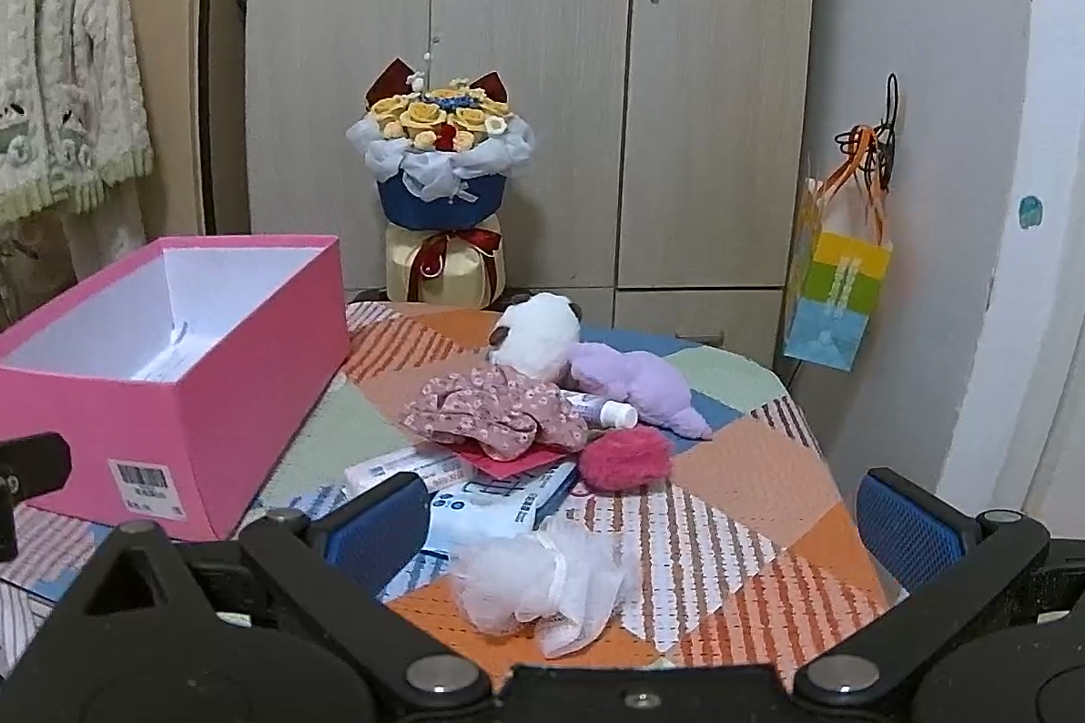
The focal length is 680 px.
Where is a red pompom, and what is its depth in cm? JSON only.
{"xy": [623, 460], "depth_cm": 42.0}
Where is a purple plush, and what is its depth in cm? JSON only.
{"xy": [639, 378], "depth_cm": 52.5}
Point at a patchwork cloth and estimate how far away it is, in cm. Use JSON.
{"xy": [750, 558], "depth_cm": 38.7}
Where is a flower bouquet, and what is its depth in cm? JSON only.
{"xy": [441, 151], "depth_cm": 89.5}
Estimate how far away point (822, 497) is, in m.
0.457
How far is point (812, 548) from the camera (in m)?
0.399
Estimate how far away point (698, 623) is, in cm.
33.3
